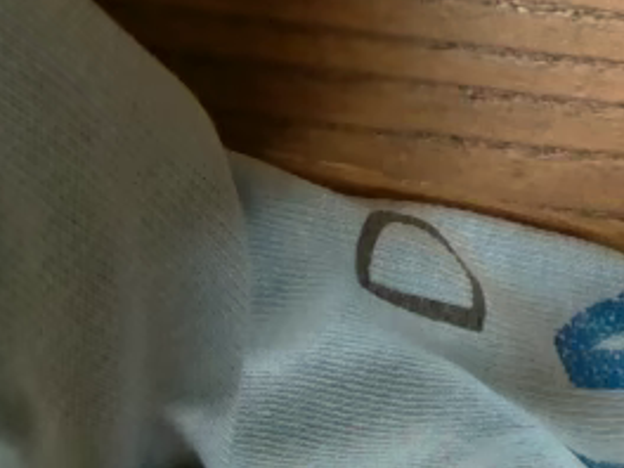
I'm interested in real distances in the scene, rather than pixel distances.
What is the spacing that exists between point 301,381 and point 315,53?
4.1 cm

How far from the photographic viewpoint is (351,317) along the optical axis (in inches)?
3.81

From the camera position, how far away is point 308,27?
8.5 cm

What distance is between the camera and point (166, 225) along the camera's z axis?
86mm

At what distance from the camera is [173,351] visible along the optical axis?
9.0cm

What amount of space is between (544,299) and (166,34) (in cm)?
5.5

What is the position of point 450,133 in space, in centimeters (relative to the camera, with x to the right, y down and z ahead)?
(1.6, -1.2, 8.8)

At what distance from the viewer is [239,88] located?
8.8 cm

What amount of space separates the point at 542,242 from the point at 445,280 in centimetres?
1.3

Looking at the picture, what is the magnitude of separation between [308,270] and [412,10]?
0.033 m

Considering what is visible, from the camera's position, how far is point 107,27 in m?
0.082

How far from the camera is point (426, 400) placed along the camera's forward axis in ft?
0.323

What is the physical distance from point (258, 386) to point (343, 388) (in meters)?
0.011

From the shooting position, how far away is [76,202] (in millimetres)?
84

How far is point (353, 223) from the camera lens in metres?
0.093

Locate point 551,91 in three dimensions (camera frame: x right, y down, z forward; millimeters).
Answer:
(27, -16, 85)

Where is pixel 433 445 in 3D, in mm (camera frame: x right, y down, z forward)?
(16, 28, 100)

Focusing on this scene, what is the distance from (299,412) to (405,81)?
0.144ft
